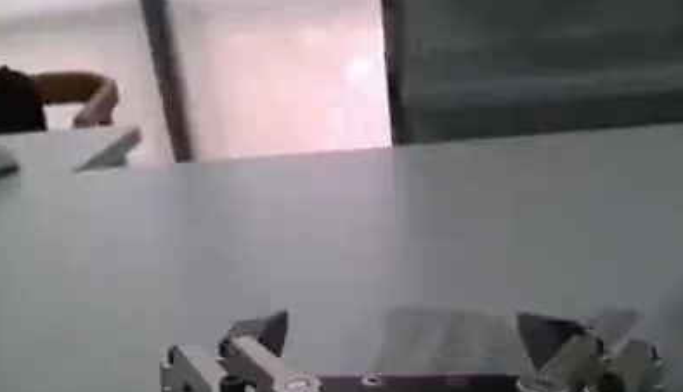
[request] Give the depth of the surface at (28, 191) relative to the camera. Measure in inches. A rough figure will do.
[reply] 24in from the camera.
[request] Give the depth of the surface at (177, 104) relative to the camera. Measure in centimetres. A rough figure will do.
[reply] It's 178cm away.
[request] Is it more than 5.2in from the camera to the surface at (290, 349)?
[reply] Yep
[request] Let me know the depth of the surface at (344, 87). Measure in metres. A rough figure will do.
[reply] 1.68m.
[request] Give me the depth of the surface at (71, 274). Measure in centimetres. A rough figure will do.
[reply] It's about 42cm away.
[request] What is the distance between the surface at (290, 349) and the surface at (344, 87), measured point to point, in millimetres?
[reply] 1435mm or so.
